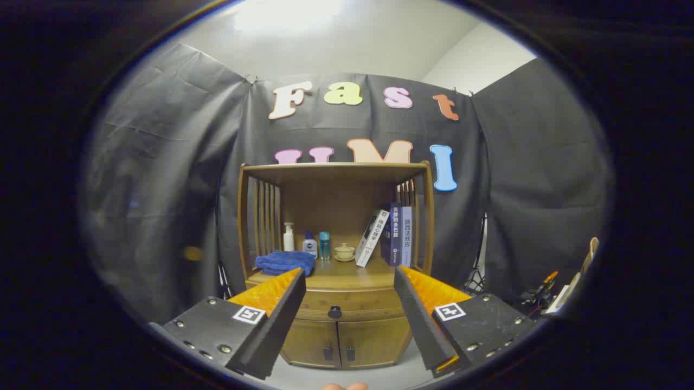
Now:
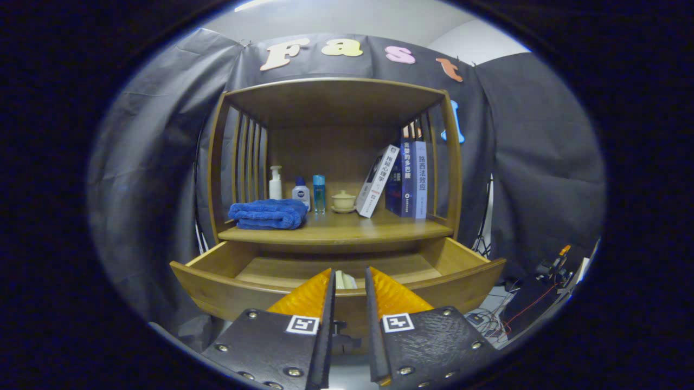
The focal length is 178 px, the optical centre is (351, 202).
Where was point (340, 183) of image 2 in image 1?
[342, 236]
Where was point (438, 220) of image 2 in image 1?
[416, 271]
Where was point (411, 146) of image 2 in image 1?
[399, 211]
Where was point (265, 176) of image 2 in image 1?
[280, 229]
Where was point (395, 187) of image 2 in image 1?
[387, 242]
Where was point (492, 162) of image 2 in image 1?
[486, 201]
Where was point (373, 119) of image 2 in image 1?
[370, 182]
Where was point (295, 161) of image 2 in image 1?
[304, 214]
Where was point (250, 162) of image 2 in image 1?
[268, 220]
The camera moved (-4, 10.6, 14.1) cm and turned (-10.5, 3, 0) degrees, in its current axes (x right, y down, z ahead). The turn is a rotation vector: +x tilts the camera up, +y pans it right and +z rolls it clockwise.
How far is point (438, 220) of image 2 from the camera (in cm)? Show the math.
Same point in image 1: (416, 271)
Lens distortion: too large to triangulate
Depth by eye ≈ 42.0 cm
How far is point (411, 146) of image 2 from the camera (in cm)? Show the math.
Same point in image 1: (399, 211)
Lens distortion: too large to triangulate
Depth by eye ≈ 48.6 cm
